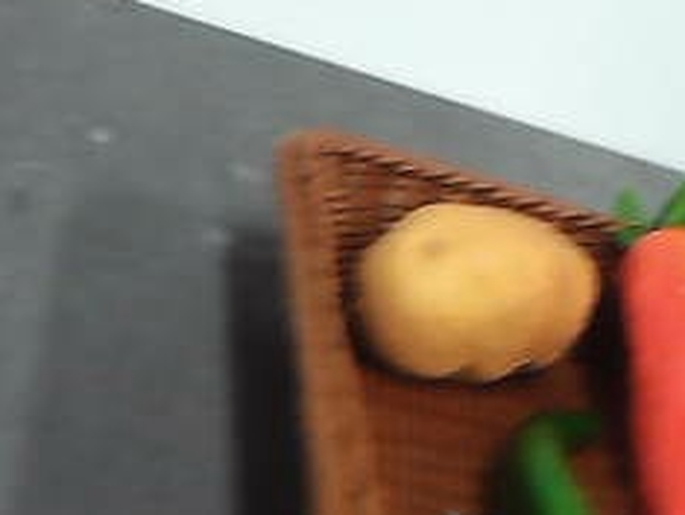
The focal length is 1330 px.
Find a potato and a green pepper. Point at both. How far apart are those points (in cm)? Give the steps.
Potato: pixel (469, 291), depth ≈ 44.4 cm
Green pepper: pixel (548, 501), depth ≈ 38.2 cm
Offset in the image plane ≈ 6.6 cm
Depth offset = 44.4 − 38.2 = 6.2 cm
Distance = √(offset in the image plane² + depth offset²) = √(6.6² + 6.2²) = 9.1 cm
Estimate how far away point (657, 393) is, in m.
0.461
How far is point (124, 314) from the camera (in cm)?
44.7
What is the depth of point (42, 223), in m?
0.479
